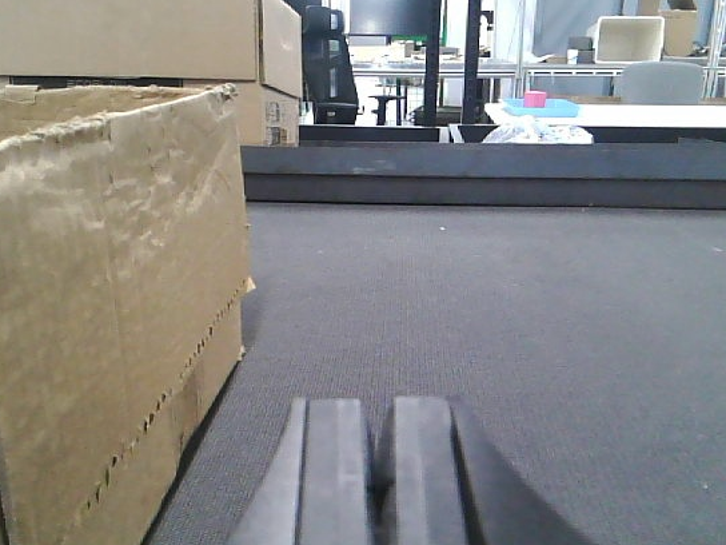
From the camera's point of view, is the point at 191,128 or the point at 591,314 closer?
the point at 191,128

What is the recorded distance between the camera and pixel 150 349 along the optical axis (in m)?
0.303

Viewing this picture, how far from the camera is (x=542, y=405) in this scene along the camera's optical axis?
425mm

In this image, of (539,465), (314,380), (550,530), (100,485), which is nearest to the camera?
(550,530)

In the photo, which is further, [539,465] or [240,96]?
[240,96]

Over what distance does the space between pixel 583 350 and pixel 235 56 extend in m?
0.617

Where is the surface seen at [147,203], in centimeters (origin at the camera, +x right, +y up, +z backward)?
(-9.6, 3.1, -29.7)

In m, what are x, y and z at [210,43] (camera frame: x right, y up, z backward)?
(-0.202, 0.303, -0.876)

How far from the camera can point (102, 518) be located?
0.264 meters

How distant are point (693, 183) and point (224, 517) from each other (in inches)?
30.28

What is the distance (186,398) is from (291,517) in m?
0.294

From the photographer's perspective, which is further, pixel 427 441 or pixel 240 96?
pixel 240 96

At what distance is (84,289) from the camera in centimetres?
24.0

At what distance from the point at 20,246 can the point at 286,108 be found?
868 mm

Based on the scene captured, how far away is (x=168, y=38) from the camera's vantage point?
2.872ft

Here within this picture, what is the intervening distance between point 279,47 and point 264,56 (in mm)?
78

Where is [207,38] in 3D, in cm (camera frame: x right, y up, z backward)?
(-20.5, 31.0, -87.4)

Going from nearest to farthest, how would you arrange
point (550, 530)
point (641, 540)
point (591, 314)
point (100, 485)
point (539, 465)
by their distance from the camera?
point (550, 530), point (100, 485), point (641, 540), point (539, 465), point (591, 314)

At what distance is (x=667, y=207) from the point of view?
2.858ft

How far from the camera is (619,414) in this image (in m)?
0.414

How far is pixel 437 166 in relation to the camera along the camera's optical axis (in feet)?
2.875

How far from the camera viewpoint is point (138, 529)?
0.997ft

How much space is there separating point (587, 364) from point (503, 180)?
0.448 m
